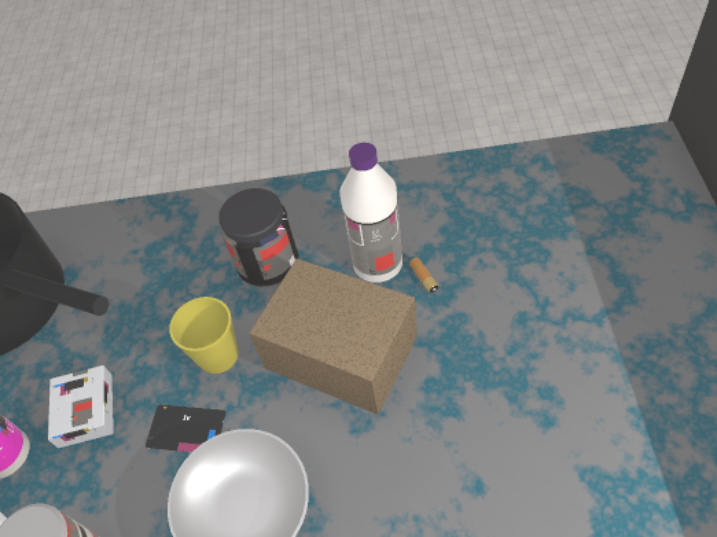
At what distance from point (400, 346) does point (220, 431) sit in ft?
0.745

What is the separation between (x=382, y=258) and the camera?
0.827 meters

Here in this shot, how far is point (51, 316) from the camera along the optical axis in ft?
2.910

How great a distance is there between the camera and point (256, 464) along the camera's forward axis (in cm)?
72.8

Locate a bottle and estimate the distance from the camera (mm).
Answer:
[371,216], 762 mm

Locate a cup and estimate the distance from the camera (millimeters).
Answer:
(202, 331), 818 millimeters

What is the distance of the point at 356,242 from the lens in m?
0.809

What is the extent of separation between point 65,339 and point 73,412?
0.433 ft

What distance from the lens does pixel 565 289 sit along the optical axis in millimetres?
830

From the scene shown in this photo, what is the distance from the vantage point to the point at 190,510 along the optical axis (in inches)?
27.46

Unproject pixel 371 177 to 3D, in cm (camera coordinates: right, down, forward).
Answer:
(1.3, -9.8, 73.9)

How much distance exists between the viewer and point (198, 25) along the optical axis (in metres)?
2.717

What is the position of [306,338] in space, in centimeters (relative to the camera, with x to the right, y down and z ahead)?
(-5.6, 7.6, 72.7)

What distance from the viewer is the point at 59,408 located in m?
0.771

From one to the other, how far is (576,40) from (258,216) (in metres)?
1.938
